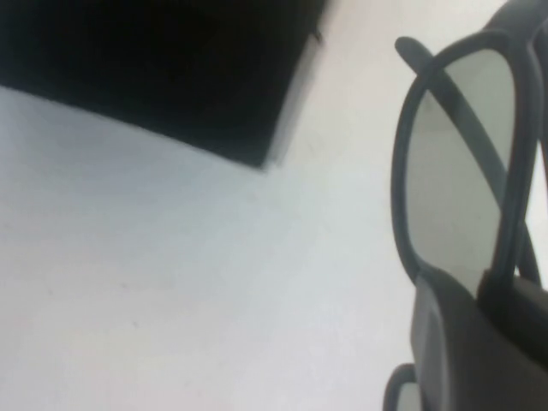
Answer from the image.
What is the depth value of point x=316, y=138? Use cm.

The camera is 24.7 cm from point x=316, y=138.

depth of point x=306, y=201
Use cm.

Approximately 25.4 cm.

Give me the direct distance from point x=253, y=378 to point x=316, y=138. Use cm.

Best guess: 13.3 cm.

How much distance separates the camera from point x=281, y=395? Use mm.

Roughly 280 mm.

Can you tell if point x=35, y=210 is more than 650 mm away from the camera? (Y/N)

N

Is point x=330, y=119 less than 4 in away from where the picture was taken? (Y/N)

N

